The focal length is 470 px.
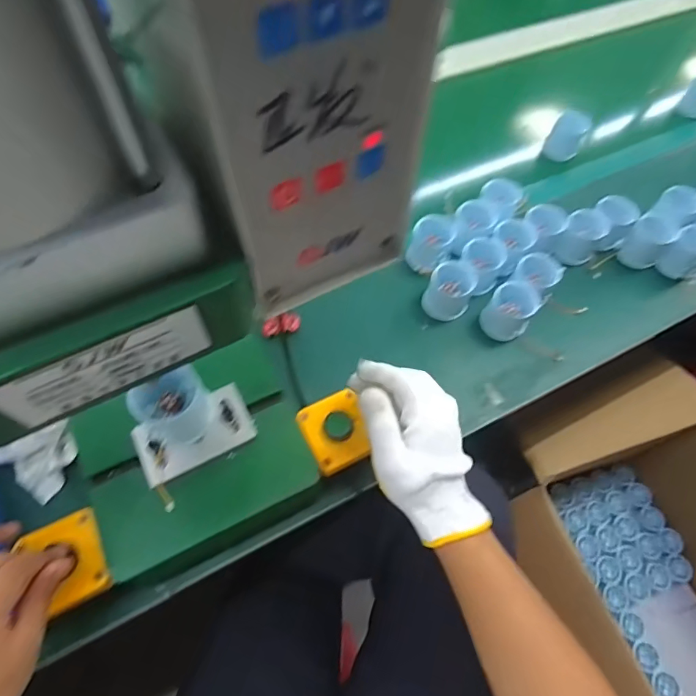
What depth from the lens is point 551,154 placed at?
30.93 inches

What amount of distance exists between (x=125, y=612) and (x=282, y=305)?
14.76 inches

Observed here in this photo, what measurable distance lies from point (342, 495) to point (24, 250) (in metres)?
0.402

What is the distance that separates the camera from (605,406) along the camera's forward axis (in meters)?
0.899

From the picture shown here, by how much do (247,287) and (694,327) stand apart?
158.0cm

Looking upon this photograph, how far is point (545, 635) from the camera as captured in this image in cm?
37.1

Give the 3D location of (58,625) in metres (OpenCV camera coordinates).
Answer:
(-0.254, 0.244, 0.409)

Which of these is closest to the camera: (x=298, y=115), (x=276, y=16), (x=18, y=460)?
(x=276, y=16)

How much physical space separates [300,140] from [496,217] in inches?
20.49

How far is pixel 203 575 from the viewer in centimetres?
44.4

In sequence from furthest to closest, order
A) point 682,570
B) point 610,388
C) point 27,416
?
1. point 682,570
2. point 610,388
3. point 27,416

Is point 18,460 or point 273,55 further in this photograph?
point 18,460

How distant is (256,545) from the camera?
462 mm

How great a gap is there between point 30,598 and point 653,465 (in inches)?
49.82

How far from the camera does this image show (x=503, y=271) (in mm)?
624

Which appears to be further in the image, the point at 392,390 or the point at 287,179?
the point at 392,390

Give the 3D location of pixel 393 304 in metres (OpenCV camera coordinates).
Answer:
(0.059, -0.055, 0.598)

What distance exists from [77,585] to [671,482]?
120.9 cm

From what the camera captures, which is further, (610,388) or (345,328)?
(610,388)

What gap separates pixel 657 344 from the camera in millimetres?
1426

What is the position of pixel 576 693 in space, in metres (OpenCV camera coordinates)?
(0.174, 0.264, 0.355)

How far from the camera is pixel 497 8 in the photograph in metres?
1.679

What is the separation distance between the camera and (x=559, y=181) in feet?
2.540
